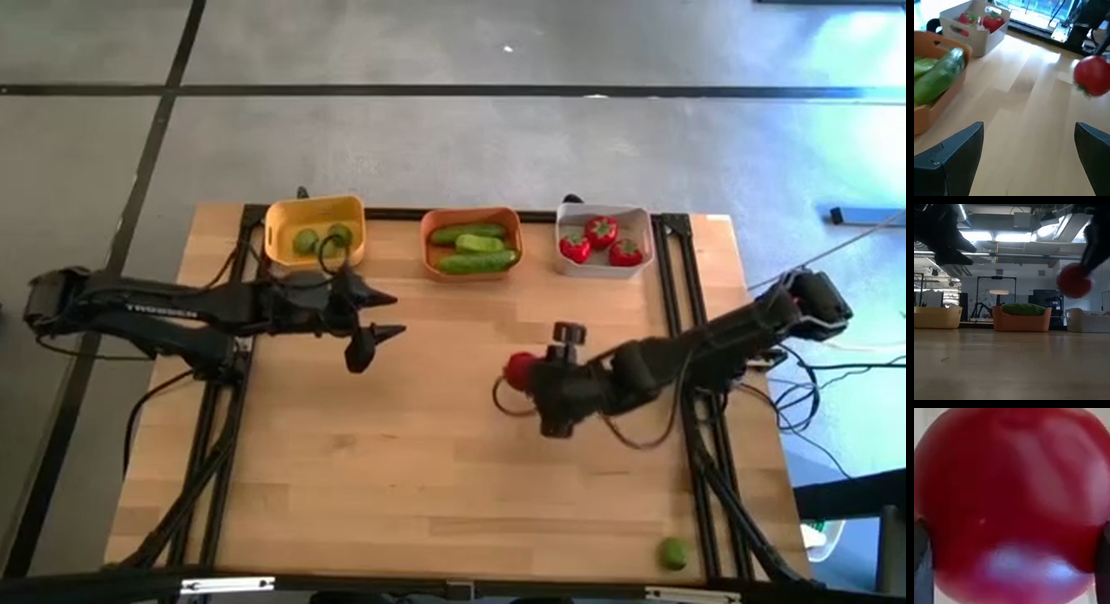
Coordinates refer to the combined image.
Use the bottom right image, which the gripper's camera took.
estimated depth of the spot at pixel (980,509) ... 9.7 cm
viewer distance to the round red tomato at (1013,501) ... 9.6 cm
camera range to the spot at pixel (1007,414) ... 10.3 cm
the spot at pixel (1082,525) range from camera ... 9.9 cm
depth to the spot at pixel (925,563) ... 8.7 cm
sensor-to-spot at pixel (1043,409) distance ... 10.6 cm
the spot at pixel (1063,463) ↔ the round red tomato at (1013,501) distance ... 1.6 cm
